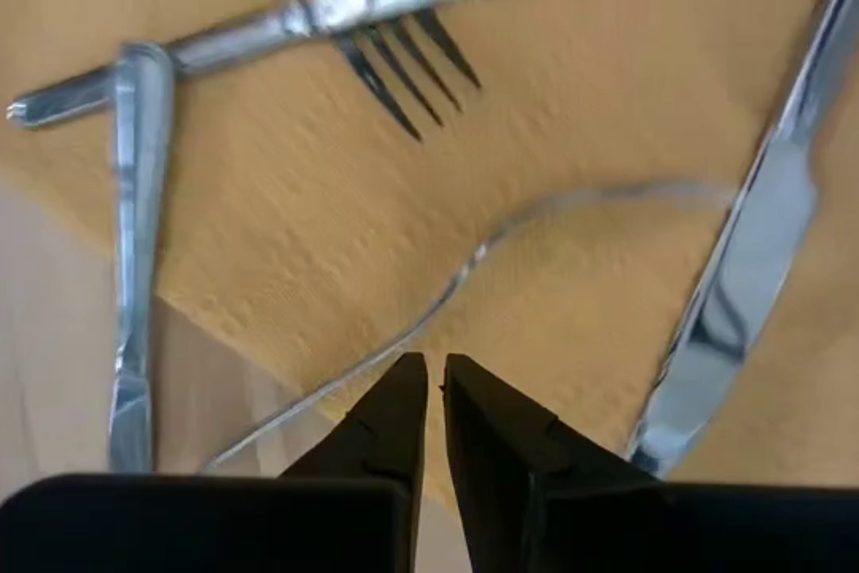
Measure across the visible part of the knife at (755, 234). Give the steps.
Actual span ≈ 2.0 cm
Edges: (727, 221), (795, 252)
Span in the image = √((795 − 727)² + (252 − 221)²) = 75 px
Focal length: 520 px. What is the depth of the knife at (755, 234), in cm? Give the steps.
Depth = focal length × actual span ÷ span in the image = 520 × 2.0 ÷ 75 = 13.9 cm
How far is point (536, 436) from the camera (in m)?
0.07
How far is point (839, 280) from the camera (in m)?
0.14
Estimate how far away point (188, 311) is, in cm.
17.9
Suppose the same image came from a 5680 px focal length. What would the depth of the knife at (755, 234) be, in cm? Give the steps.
Depth = focal length × actual span ÷ span in the image = 5680 × 2.0 ÷ 75 = 151.5 cm
